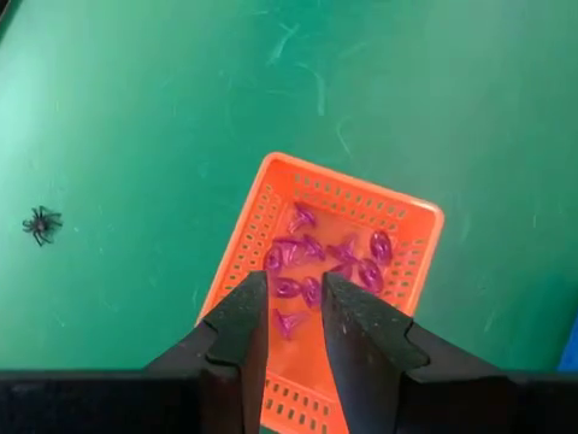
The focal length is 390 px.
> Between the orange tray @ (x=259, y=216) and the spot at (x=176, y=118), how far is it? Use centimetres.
roughly 12.6 cm
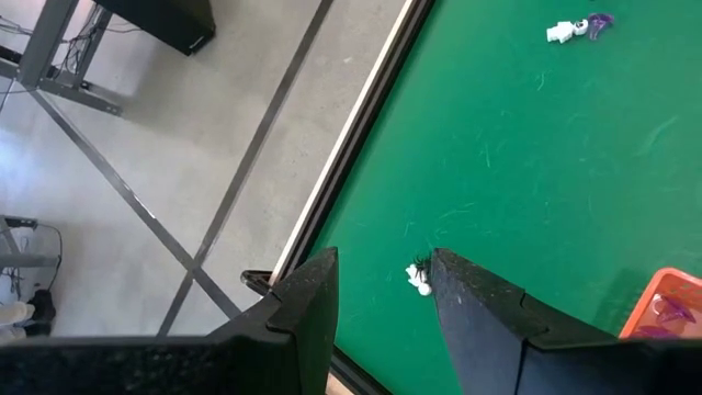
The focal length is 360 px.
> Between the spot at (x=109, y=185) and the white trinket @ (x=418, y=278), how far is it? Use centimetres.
roughly 265.2 cm
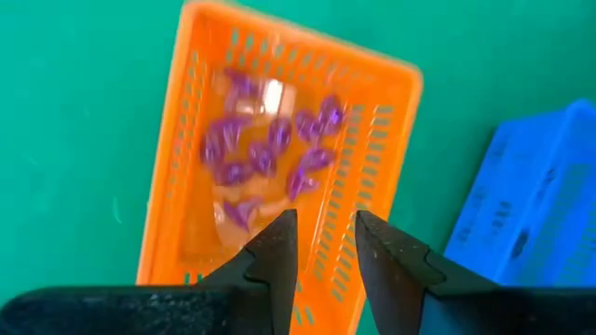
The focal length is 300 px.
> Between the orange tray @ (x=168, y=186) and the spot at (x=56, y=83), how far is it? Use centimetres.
roughly 8.9 cm
